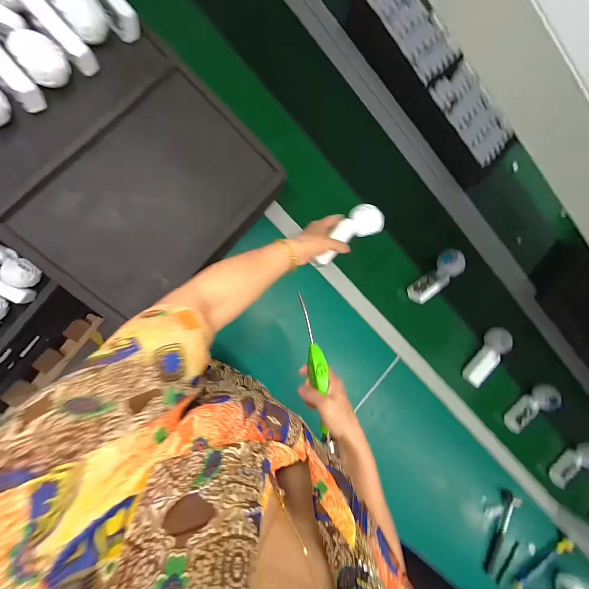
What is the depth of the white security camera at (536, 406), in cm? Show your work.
Edges: (504, 424), (557, 390)
Actual size ≈ 19.6 cm
Size in the image = √((557 − 504)² + (424 − 390)²) = 63 px
Focal length ≈ 260 px
Depth = focal length × actual size ÷ size in the image = 260 × 19.6 ÷ 63 = 80.9 cm
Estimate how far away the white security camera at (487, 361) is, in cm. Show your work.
Edges: (507, 330), (465, 380)
Actual size ≈ 18.6 cm
Size in the image = √((507 − 465)² + (380 − 330)²) = 65 px
Depth = focal length × actual size ÷ size in the image = 260 × 18.6 ÷ 65 = 74.4 cm
